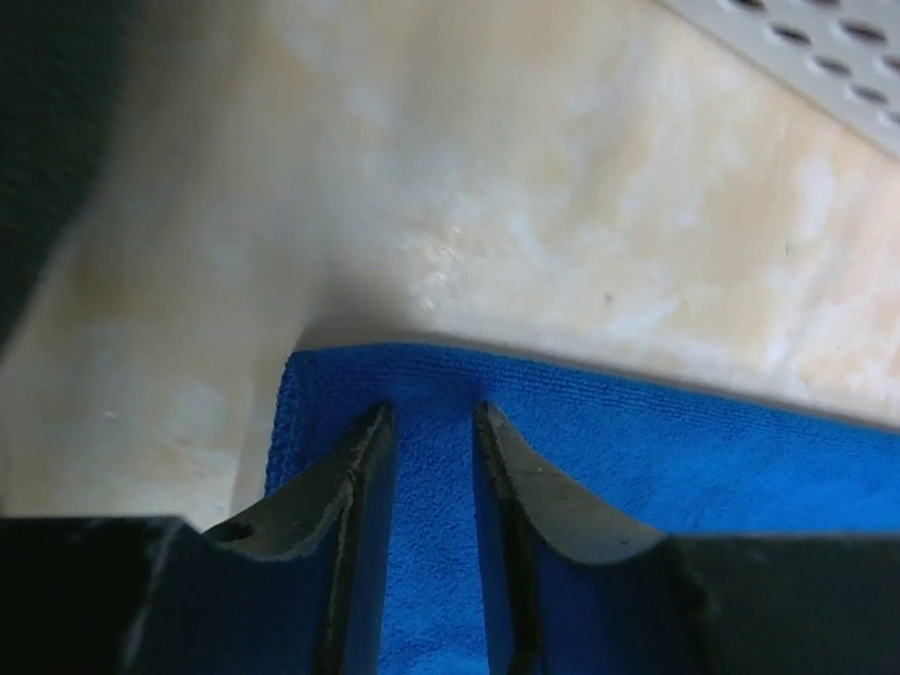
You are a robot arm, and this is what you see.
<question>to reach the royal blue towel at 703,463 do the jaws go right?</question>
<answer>yes</answer>
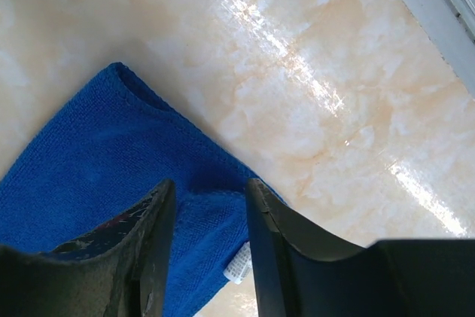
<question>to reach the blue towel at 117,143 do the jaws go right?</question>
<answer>no</answer>
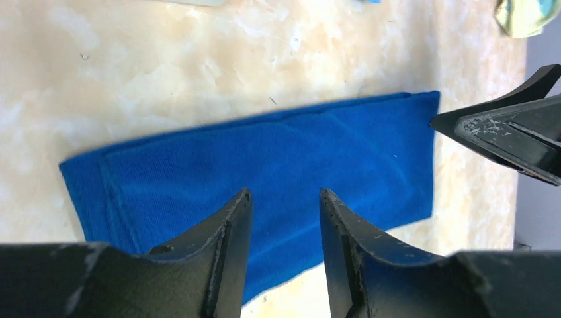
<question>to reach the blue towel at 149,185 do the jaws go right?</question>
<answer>no</answer>
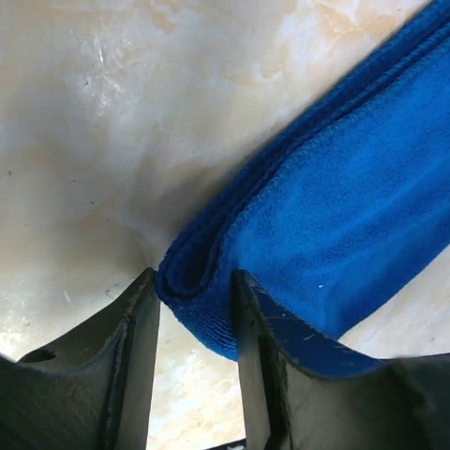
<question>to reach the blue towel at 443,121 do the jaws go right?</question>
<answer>yes</answer>
